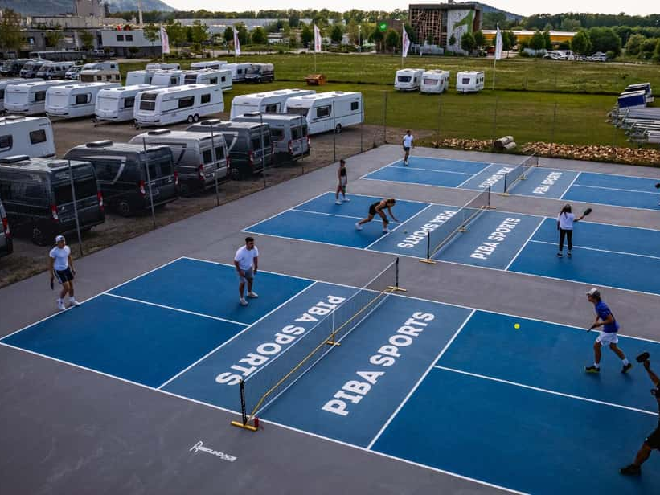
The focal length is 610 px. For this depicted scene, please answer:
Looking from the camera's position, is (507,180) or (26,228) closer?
(26,228)

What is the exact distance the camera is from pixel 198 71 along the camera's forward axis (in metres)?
59.5

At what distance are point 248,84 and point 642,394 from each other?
6492 cm

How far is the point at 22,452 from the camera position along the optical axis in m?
10.2

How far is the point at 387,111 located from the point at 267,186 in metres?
26.8

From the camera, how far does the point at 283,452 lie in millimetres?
9996

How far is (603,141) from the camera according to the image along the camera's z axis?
38.8 metres

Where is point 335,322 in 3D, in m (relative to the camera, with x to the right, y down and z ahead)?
(0.14, 1.69, 13.78)

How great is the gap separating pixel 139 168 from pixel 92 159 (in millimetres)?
1936

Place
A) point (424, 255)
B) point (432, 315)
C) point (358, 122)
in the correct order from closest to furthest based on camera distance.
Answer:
point (432, 315) < point (424, 255) < point (358, 122)

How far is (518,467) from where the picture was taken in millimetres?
9520

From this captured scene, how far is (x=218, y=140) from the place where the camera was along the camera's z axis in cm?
2582

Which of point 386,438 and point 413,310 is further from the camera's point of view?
point 413,310

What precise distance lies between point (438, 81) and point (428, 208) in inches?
1678

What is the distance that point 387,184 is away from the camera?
27887 millimetres

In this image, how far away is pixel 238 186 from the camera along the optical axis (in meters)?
27.9

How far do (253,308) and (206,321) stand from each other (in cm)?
124

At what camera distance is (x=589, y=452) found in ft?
32.2

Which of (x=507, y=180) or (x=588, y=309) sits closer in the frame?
(x=588, y=309)

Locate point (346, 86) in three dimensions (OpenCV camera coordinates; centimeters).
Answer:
(198, -1843, 6982)

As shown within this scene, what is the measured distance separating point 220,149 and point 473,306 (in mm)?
14647

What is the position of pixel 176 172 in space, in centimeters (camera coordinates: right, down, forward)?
(-605, -298, 2463)

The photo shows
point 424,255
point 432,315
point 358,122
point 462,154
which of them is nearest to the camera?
point 432,315
